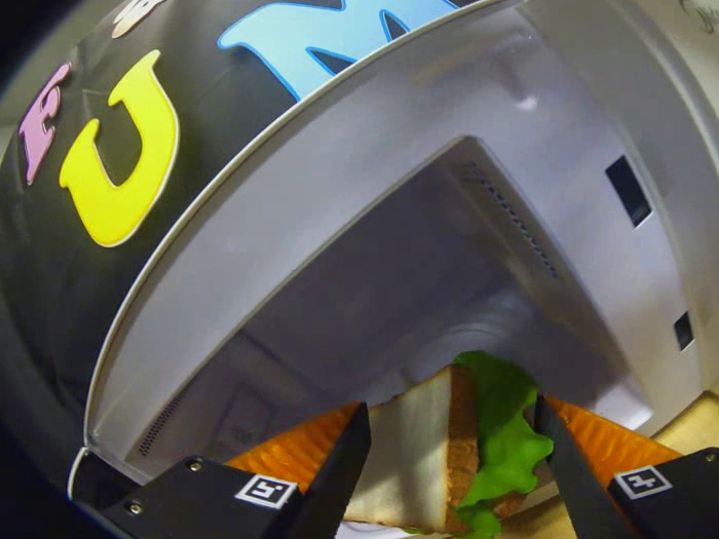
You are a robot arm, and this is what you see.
Query: Next, the distance between the point at (566, 412) and the point at (638, 267).
1: 43 mm
2: 73 mm
3: 26 mm
Result: 2: 73 mm
Query: distance from camera to the point at (659, 264)?
1: 70 mm
2: 46 mm
3: 30 mm
Result: 1: 70 mm
Query: Please report the distance between the lens and the point at (566, 412).
1: 50 mm
2: 100 mm
Result: 2: 100 mm
